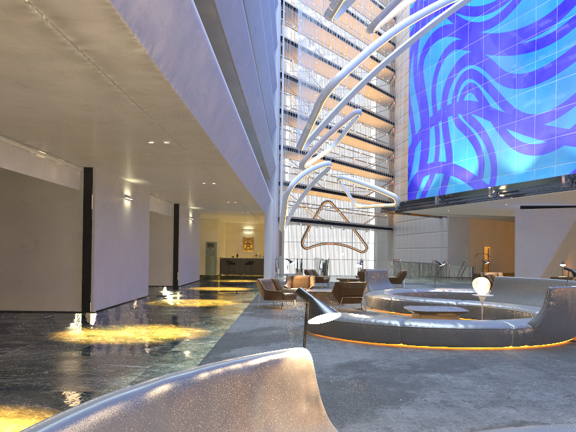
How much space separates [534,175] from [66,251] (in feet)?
72.2

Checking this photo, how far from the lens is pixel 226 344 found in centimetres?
958

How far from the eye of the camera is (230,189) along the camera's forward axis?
63.4 feet

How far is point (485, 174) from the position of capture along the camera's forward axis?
32031mm

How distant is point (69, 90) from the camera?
7.64 metres

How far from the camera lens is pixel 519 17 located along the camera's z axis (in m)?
30.0

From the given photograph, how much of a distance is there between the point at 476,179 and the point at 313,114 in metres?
12.9

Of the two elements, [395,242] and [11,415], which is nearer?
[11,415]

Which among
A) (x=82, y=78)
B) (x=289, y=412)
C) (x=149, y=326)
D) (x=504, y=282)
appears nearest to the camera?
(x=289, y=412)

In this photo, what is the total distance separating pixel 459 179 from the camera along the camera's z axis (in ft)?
113

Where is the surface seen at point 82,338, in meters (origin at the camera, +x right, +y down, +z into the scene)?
(-3.45, 2.06, 10.19)

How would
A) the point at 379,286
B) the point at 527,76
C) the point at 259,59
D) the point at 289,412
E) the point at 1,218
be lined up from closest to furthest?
the point at 289,412
the point at 1,218
the point at 379,286
the point at 259,59
the point at 527,76

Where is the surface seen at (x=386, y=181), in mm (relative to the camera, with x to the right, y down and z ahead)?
(10174, -3500, 62360)

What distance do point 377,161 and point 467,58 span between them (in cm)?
2268

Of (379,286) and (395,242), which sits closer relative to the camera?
(379,286)

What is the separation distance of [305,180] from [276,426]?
4344 cm

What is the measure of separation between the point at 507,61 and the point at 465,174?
6383mm

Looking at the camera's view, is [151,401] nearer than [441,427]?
Yes

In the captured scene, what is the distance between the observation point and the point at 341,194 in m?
50.7

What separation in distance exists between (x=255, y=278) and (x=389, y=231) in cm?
2980

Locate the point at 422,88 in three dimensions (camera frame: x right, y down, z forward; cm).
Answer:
(860, -816, 3902)

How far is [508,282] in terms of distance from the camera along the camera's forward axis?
13488mm

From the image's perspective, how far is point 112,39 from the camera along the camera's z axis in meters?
5.78
